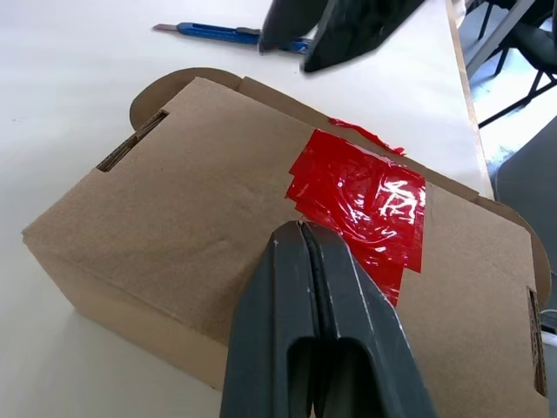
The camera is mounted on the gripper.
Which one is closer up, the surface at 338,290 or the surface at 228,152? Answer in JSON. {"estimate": "surface at 338,290"}
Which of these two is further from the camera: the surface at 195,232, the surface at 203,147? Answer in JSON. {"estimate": "surface at 203,147"}
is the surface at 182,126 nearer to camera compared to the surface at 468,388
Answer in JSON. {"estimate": false}
